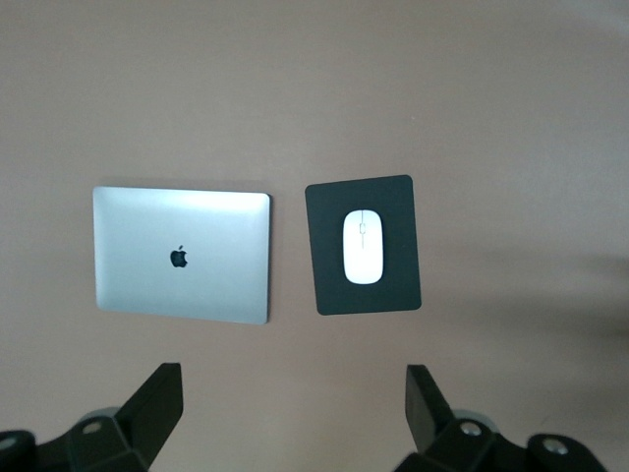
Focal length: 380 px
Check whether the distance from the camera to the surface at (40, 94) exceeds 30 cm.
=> Yep
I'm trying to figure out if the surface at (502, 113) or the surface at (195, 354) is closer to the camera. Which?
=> The surface at (502, 113)
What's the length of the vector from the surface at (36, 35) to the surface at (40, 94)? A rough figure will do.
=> 9 cm
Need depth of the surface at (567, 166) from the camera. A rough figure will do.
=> 54 cm
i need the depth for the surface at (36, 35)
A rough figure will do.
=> 63 cm
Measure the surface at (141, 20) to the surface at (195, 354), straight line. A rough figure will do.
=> 55 cm
